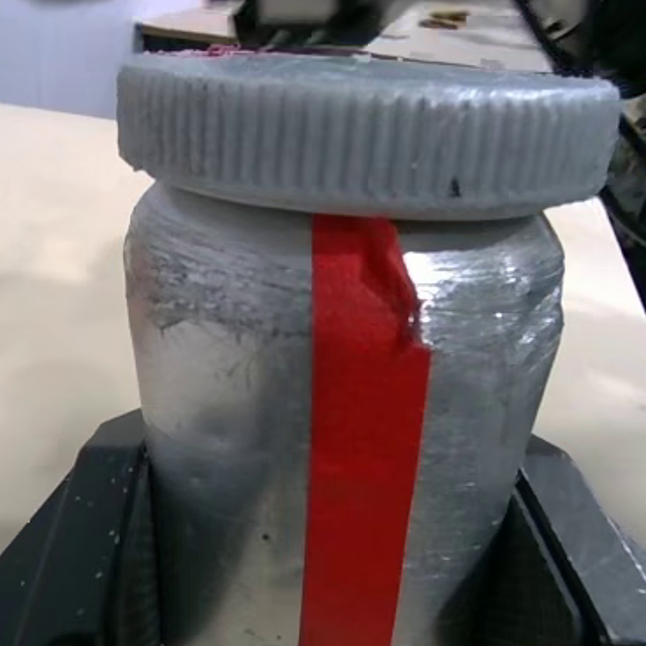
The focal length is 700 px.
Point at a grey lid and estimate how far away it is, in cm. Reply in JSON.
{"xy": [308, 134], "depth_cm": 5.5}
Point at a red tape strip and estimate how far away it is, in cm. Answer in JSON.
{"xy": [370, 356], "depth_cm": 5.8}
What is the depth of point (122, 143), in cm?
6.7
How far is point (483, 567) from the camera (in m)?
0.072
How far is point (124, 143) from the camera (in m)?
0.067
